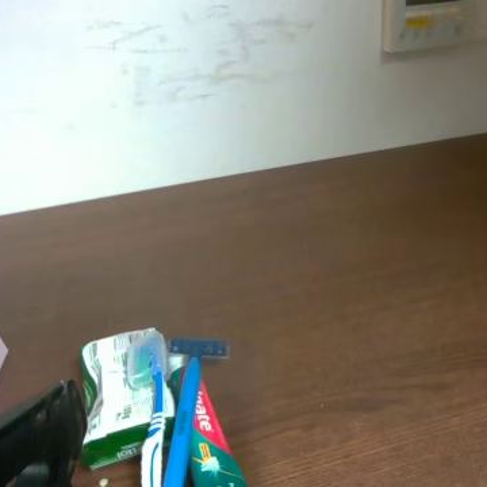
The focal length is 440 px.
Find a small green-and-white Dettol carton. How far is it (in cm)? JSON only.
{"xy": [118, 405], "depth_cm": 26.7}
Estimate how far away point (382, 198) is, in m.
0.543
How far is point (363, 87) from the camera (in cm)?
61.6
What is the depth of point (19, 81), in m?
0.497
